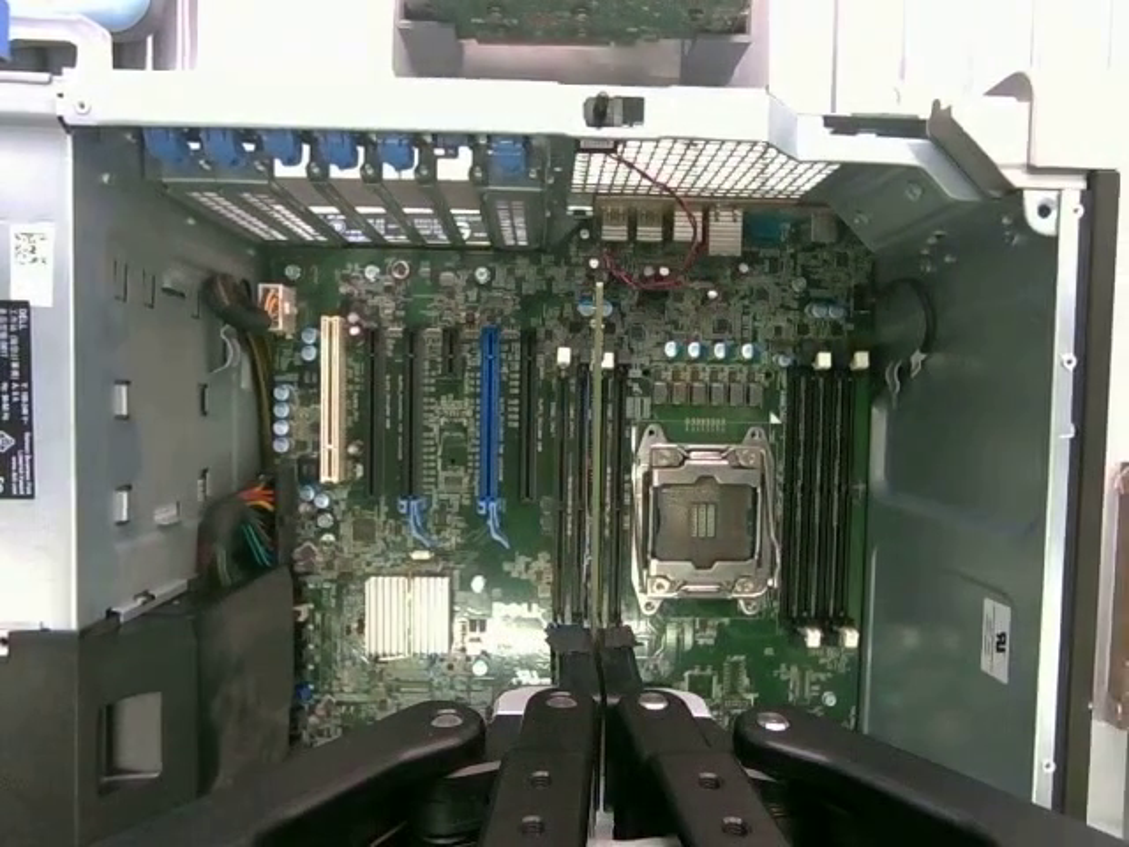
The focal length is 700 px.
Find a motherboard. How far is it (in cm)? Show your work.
Location: (531, 442)
Edges: (299, 490), (865, 467)
Size in the image = sqrt((865 - 299)^2 + (490 - 467)^2) = 566 px
Real size ≈ 30.4 cm
Distance = focal length * real size / size in the image = 700 * 30.4 / 566 = 37.6 cm
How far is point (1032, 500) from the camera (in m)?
0.240
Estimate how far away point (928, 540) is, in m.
0.321
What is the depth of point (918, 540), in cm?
33.3
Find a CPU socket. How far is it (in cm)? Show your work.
Location: (702, 519)
Edges: (704, 445), (704, 599)
Size in the image = 599 - 445 = 154 px
Real size ≈ 8.3 cm
Distance = focal length * real size / size in the image = 700 * 8.3 / 154 = 37.7 cm
